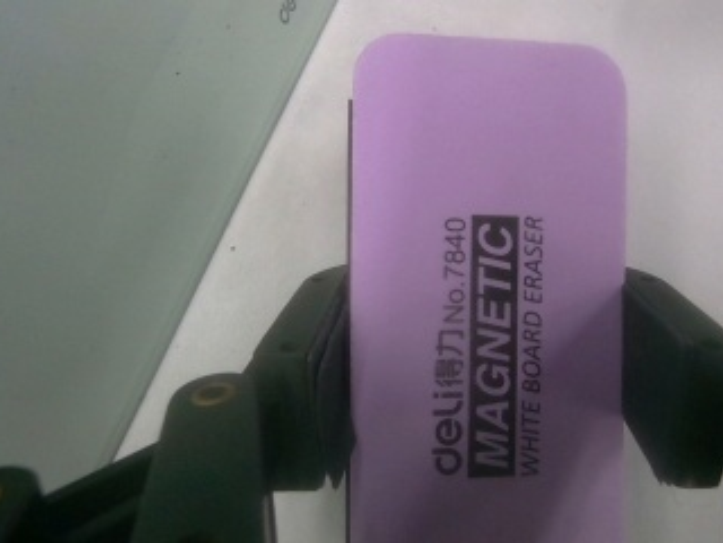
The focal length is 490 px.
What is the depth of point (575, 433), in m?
0.085
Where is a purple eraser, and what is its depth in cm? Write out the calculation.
Pixel: (489, 118)
Edge pixels: (351, 289), (620, 289)
Span in pixels = 620 - 351 = 269 px
True span ~ 4.7 cm
Depth = focal length * true span / span in pixels = 490 * 4.7 / 269 = 8.6 cm
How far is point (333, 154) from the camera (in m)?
0.140
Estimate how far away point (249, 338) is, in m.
0.125
